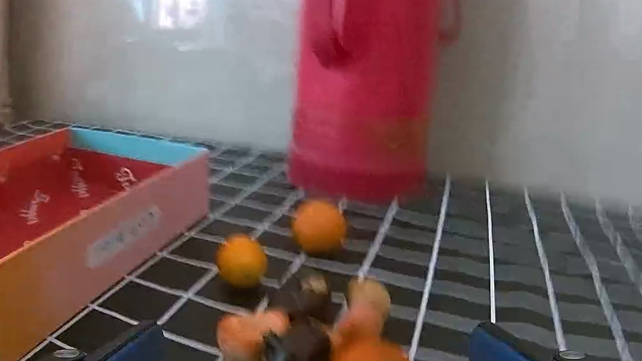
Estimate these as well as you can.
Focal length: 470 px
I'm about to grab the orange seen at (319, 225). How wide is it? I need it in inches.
~1.6 in
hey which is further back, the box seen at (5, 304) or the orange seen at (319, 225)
the orange
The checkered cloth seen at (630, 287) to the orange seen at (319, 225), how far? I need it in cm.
~26.0 cm
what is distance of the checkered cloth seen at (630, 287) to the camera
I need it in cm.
~31.7 cm
